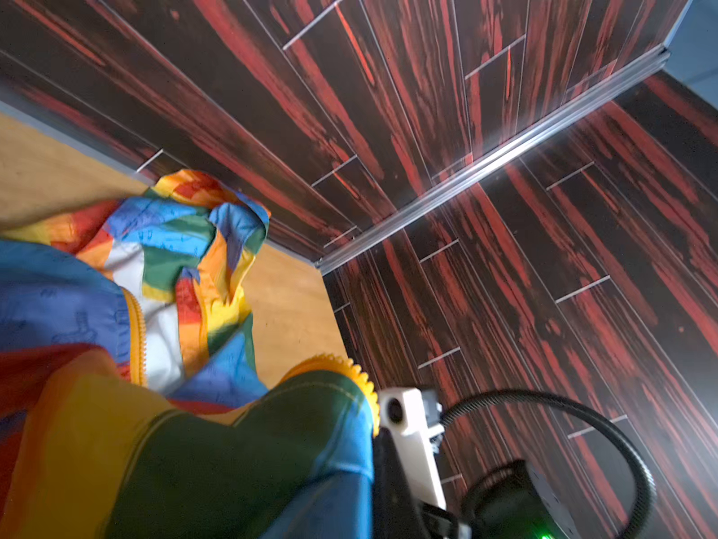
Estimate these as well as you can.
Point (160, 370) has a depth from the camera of 31cm.
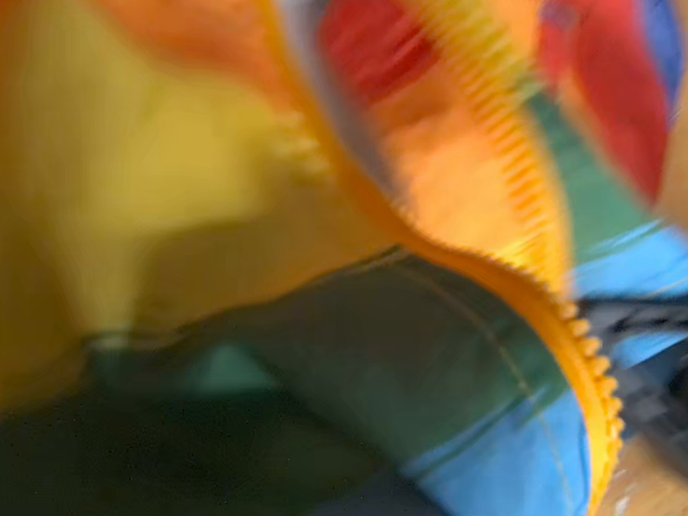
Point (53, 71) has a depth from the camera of 13cm.
